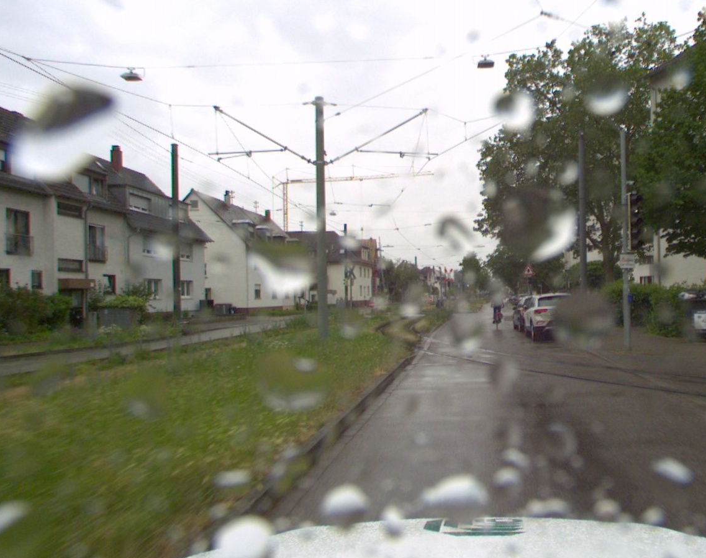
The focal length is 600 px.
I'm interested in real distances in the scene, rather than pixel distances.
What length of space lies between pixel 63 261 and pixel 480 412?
3081cm

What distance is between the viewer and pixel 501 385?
9.75m

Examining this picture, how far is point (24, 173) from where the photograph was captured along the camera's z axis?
107 ft

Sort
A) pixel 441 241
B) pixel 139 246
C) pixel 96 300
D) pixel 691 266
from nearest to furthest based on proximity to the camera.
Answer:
1. pixel 691 266
2. pixel 96 300
3. pixel 139 246
4. pixel 441 241

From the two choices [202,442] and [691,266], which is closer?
[202,442]

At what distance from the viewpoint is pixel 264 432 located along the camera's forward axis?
5.52 metres

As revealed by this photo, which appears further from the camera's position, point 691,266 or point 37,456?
point 691,266

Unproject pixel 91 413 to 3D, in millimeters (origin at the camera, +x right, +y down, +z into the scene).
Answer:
(-2690, 1423, 7074)

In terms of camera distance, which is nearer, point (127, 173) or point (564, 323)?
point (564, 323)

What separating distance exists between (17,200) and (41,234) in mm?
2044

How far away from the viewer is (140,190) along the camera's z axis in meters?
42.6

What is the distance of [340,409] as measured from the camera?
7418 millimetres

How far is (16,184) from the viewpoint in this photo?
31.2 meters

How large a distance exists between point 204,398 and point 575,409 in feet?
15.2

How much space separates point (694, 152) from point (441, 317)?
652 inches

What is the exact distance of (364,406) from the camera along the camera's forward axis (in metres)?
8.22

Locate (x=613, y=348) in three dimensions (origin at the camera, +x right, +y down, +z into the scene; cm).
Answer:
(652, 171, 1399)

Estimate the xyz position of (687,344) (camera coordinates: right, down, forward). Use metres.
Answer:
(8.68, 1.67, 14.21)

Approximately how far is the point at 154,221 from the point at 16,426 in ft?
126

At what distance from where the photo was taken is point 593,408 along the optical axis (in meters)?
7.39

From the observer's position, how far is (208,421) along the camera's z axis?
5.80 meters

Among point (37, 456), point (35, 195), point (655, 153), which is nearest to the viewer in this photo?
point (37, 456)

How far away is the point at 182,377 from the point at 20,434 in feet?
12.7
